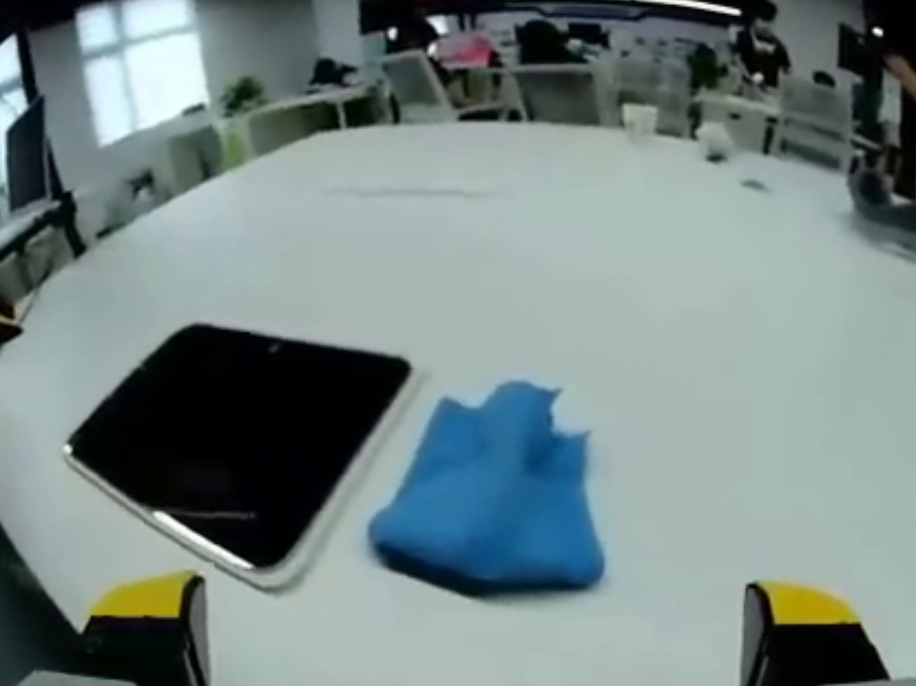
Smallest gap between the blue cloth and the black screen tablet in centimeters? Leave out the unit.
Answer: 3.3
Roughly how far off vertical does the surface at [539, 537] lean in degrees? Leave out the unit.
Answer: 79
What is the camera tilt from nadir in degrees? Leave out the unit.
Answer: 55
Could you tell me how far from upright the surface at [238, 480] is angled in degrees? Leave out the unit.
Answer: 90
